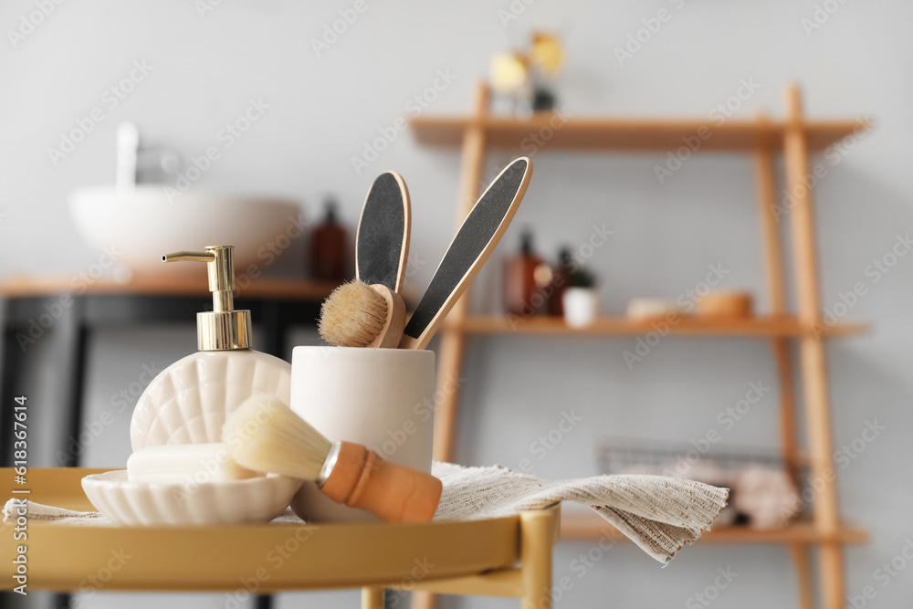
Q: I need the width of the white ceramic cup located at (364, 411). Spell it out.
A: eighty-four millimetres
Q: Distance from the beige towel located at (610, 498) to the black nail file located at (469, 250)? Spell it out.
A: one hundred sixty-four millimetres
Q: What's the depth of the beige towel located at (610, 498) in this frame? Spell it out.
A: six hundred eighty millimetres
